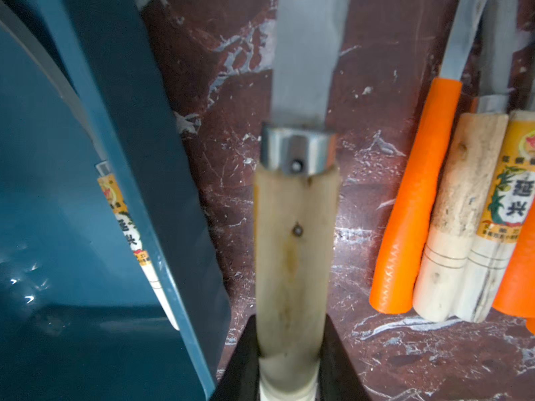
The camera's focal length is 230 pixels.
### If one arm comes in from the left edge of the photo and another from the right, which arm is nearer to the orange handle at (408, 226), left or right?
right

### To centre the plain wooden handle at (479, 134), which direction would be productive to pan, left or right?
right

